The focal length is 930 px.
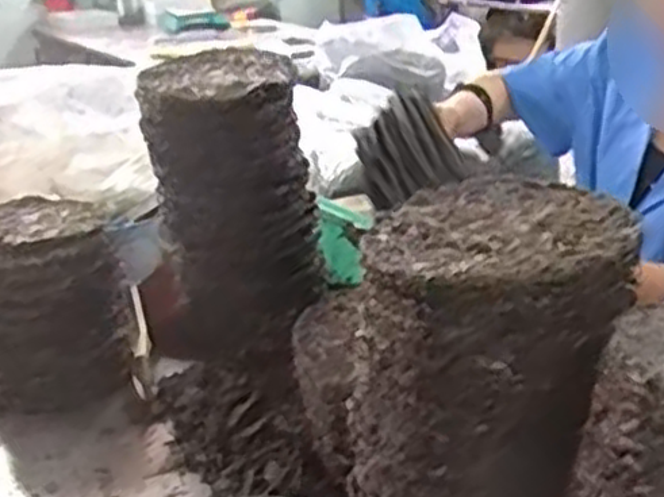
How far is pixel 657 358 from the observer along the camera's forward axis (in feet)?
1.821

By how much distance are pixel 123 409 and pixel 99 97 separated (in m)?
0.782

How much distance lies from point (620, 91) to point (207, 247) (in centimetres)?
64.2

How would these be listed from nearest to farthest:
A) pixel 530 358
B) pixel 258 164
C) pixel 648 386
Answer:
pixel 648 386 → pixel 530 358 → pixel 258 164

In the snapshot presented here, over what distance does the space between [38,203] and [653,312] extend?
39.91 inches

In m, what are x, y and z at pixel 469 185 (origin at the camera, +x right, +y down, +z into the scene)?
(0.118, -0.054, 0.800)

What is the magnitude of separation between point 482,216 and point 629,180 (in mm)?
668

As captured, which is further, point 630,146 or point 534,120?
point 534,120

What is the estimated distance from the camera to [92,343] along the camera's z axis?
1.270m

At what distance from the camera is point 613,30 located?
137.3 centimetres

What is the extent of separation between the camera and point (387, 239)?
0.724 meters

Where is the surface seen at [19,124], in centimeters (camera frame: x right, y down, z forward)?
(-56.0, -22.1, 167.4)

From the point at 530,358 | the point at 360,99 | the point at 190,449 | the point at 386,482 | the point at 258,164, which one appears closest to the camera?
the point at 530,358

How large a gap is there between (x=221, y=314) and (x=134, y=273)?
331mm

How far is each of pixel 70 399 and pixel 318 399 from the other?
0.482 m

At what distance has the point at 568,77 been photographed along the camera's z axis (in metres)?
1.442

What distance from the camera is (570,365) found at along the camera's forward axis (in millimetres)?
661

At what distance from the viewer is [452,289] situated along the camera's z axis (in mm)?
640

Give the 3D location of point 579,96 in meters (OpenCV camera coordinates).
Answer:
(0.380, -0.234, 1.439)

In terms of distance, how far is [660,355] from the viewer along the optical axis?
0.560 metres

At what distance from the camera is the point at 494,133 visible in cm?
143.0

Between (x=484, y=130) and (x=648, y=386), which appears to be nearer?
(x=648, y=386)

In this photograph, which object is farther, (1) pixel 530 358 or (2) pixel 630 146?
(2) pixel 630 146
